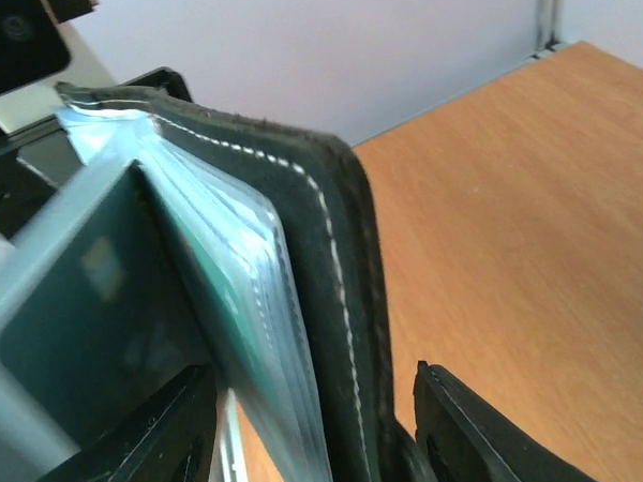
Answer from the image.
Input: Report the depth value at pixel [416, 458].
(A) 4.4 cm
(B) 6.8 cm
Output: B
Input: Please tell me the depth of pixel [295, 81] as seen from the camera.
(A) 146.3 cm
(B) 68.3 cm
Output: B
Input: Tell me how far into the scene pixel [233, 106] sits, measured from the camera.
(A) 122.0 cm
(B) 68.0 cm
Output: B
Input: Compare pixel [140, 17] with pixel [403, 6]: which one is closer to the camera?
(A) pixel [140, 17]
(B) pixel [403, 6]
Output: A
